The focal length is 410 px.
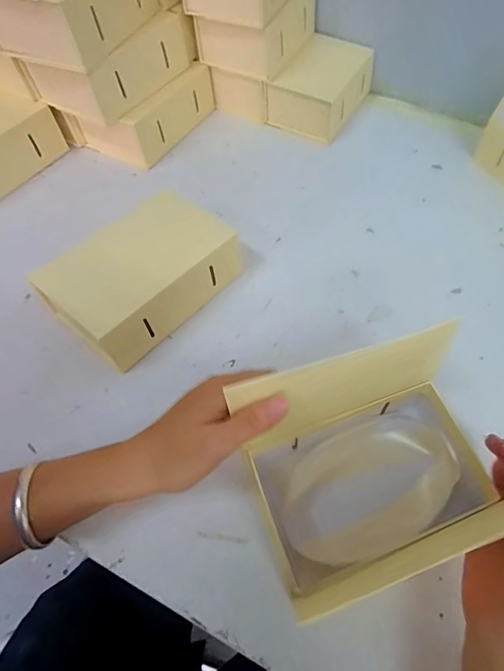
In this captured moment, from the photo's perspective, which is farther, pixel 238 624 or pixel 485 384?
pixel 485 384

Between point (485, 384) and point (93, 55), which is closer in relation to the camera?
point (485, 384)

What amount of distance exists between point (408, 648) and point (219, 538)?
0.507 feet

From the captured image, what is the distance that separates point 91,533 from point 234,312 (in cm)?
22.2

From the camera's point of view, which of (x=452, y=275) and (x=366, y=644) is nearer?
(x=366, y=644)

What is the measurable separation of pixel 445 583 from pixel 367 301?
0.261 m

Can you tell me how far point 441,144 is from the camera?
0.556 meters

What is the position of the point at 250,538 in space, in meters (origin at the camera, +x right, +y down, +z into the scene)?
(0.002, 0.155, 0.322)

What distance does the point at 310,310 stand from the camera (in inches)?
16.83

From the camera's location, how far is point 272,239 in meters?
0.481

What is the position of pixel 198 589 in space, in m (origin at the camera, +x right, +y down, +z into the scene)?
(-0.035, 0.185, 0.311)

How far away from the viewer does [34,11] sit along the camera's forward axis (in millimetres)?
417

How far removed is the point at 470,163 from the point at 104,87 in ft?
1.525

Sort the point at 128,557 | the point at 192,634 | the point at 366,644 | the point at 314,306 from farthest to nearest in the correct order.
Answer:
the point at 192,634
the point at 314,306
the point at 128,557
the point at 366,644

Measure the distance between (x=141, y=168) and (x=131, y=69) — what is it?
0.109 metres

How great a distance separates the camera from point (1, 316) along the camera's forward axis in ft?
1.476

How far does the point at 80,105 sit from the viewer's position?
19.55 inches

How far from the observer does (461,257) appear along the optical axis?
1.486ft

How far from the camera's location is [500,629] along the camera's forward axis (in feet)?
0.678

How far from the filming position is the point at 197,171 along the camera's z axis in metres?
0.550

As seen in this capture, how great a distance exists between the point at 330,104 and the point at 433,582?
21.11 inches

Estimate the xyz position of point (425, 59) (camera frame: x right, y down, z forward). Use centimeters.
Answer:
(26.4, -41.5, 58.6)

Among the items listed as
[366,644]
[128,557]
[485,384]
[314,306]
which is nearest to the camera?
[366,644]
